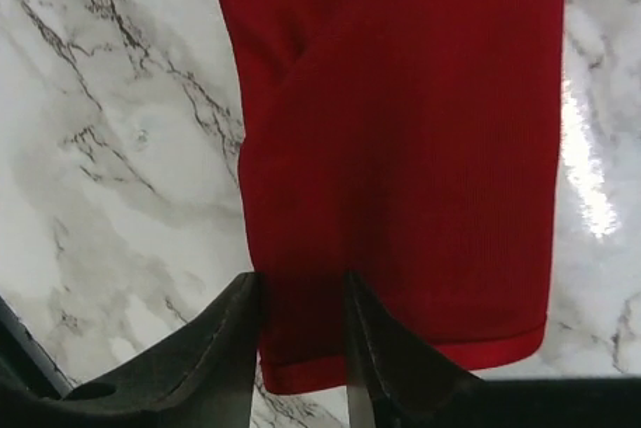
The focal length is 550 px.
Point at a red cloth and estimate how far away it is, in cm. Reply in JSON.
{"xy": [392, 0], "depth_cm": 11.1}
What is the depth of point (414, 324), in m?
0.148
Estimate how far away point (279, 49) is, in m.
0.119
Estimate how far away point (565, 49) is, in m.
0.135
